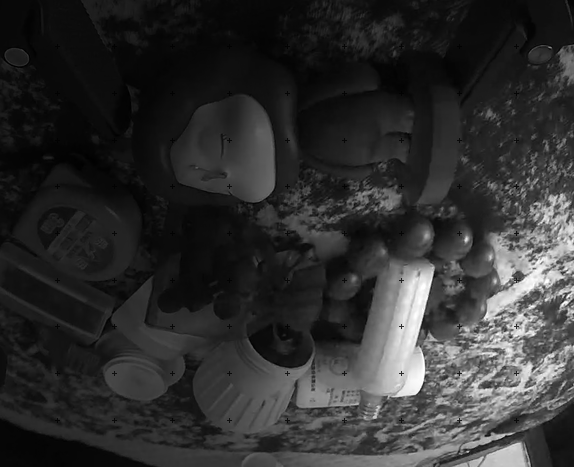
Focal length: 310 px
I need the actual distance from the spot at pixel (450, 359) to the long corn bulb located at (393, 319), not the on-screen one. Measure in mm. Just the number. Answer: 113
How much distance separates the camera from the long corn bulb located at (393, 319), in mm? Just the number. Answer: 151
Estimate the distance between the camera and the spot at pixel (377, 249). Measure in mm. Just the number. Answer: 143
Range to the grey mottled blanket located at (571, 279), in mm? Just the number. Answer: 172
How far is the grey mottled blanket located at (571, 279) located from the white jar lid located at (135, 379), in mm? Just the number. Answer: 293
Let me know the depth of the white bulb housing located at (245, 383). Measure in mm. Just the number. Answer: 167
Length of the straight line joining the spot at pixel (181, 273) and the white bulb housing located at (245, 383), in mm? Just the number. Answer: 67
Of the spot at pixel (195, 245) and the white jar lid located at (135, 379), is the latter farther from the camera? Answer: Yep.
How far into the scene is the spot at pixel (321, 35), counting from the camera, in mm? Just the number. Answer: 99
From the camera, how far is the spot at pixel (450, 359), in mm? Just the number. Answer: 224
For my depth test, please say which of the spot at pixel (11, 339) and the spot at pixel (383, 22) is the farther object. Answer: spot at pixel (11, 339)
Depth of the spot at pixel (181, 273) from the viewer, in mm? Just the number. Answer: 147
